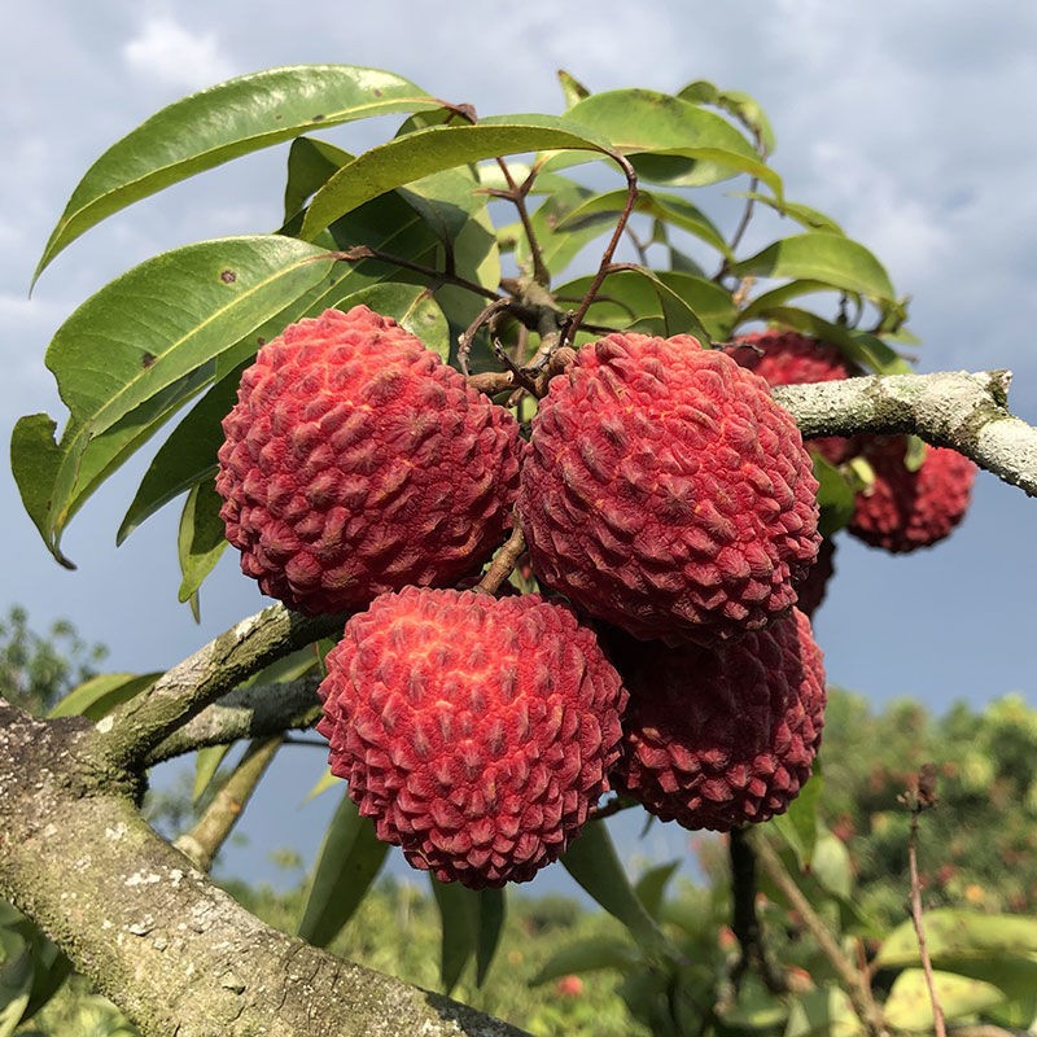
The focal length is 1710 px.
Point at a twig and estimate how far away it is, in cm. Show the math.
Position in the image: (205, 682)
Endpoints: (96, 752), (345, 615)
Size in pixels = √((345 - 96)² + (752 - 615)²) = 284 px
Real size ≈ 3.8 cm
Distance from the camera = focal length × real size / size in pixels = 1710 × 3.8 / 284 = 22.9 cm
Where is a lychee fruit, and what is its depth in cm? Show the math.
Position in the image: (471, 727)
Endpoints: (354, 616), (577, 831)
Size in pixels = √((577 - 354)² + (831 - 616)²) = 310 px
Real size ≈ 3.3 cm
Distance from the camera = focal length × real size / size in pixels = 1710 × 3.3 / 310 = 18.2 cm
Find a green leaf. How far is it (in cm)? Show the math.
Position in the image: (228, 135)
Endpoints: (46, 248), (407, 81)
Size in pixels = √((407 - 46)² + (248 - 81)²) = 398 px
Real size ≈ 5.2 cm
Distance from the camera = focal length × real size / size in pixels = 1710 × 5.2 / 398 = 22.3 cm
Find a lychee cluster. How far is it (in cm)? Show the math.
Position in the image: (600, 535)
Endpoints: (227, 421), (818, 738)
Size in pixels = √((818 - 227)² + (738 - 421)²) = 671 px
Real size ≈ 7.4 cm
Distance from the camera = focal length × real size / size in pixels = 1710 × 7.4 / 671 = 18.9 cm
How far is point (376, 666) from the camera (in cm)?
18.4
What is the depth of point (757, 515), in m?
0.186
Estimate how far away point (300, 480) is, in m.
0.190
